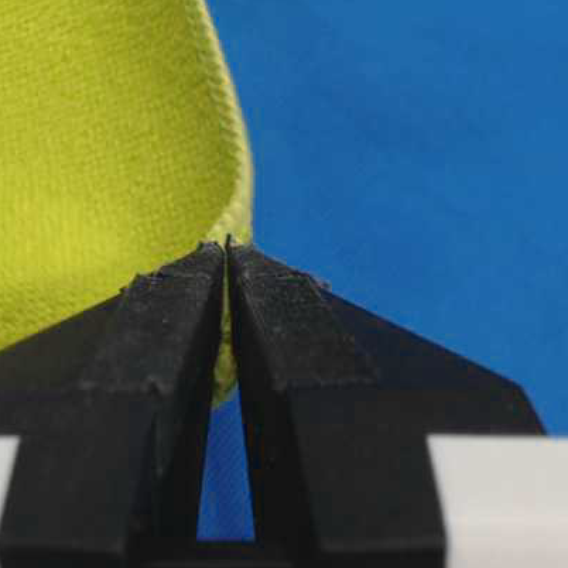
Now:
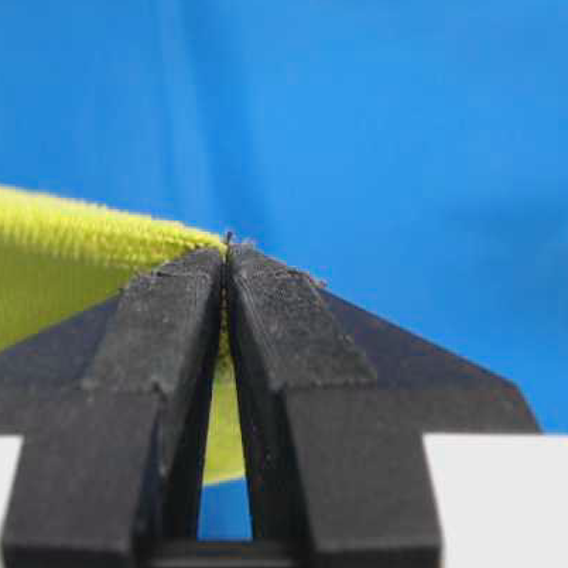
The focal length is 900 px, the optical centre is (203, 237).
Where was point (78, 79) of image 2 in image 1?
out of view
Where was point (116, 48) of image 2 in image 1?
out of view
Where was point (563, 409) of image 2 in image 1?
[545, 0]
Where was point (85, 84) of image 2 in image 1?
out of view
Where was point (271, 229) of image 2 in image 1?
out of view
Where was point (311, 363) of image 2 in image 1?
on the gripper
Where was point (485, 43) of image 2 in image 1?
out of view
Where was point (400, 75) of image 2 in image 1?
out of view
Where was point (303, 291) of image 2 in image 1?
on the gripper
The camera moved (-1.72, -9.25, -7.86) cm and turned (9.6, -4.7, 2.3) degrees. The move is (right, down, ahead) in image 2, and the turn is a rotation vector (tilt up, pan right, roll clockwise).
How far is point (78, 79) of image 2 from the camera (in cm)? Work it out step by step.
Match in image 1: out of view, so can't triangulate
Depth by eye ≈ 39.1 cm
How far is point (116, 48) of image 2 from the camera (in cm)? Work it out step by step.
Match in image 1: out of view, so can't triangulate
Depth by eye ≈ 39.8 cm
